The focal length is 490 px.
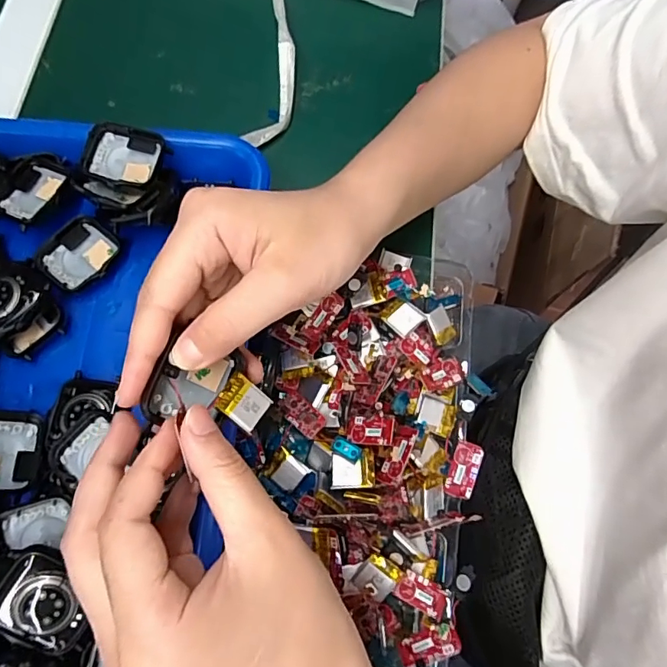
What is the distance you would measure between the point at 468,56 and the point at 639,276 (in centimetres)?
16.4

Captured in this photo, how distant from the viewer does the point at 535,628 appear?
327mm

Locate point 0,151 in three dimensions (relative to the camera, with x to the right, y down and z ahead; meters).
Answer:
(-0.202, -0.110, 0.295)

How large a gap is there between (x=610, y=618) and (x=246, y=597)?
0.688 feet

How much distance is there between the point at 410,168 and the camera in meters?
0.24

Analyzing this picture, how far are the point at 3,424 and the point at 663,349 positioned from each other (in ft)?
1.13

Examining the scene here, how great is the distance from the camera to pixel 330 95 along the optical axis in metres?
0.35

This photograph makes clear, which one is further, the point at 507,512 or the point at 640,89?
the point at 507,512

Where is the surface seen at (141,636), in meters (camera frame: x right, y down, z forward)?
(-0.057, 0.090, 0.144)

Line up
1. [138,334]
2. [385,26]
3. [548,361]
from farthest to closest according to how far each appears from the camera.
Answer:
[385,26] → [548,361] → [138,334]

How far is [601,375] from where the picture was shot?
30.3 centimetres

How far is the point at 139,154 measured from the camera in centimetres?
28.6

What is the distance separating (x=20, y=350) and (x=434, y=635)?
0.853 ft

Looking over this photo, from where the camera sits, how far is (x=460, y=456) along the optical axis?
262 millimetres

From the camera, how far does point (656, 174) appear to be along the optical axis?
252 millimetres

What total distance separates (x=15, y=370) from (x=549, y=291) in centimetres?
72.6

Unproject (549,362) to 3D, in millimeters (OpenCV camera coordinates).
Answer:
(145, 20, 326)

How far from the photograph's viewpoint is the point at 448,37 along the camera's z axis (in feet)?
2.69

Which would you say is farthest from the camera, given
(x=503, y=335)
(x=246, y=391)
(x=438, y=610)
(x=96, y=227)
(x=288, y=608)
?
(x=503, y=335)

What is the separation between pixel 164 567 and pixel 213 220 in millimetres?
123

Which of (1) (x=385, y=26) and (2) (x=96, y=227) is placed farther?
(1) (x=385, y=26)

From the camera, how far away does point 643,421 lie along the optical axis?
26.5 centimetres

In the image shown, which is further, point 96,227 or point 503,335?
point 503,335
